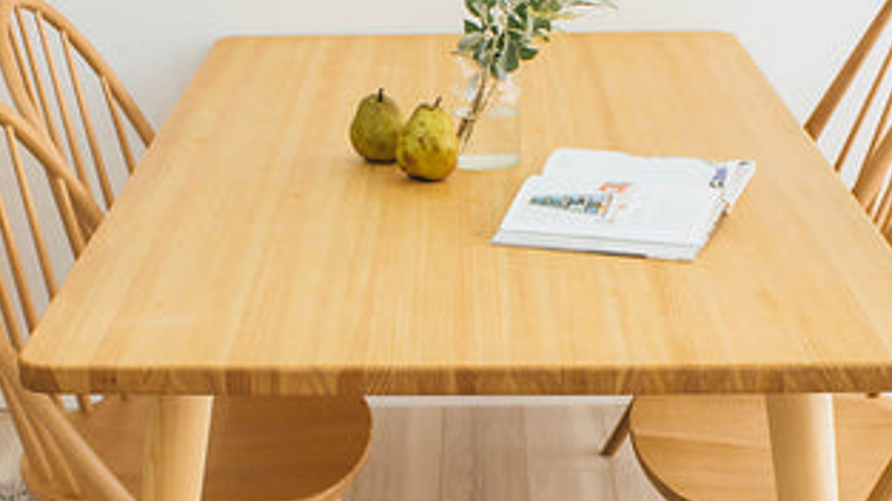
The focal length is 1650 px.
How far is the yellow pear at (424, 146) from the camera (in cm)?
195.0
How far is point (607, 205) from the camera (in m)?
1.88
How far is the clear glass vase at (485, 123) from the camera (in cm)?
203.1
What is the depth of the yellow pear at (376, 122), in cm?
202.5
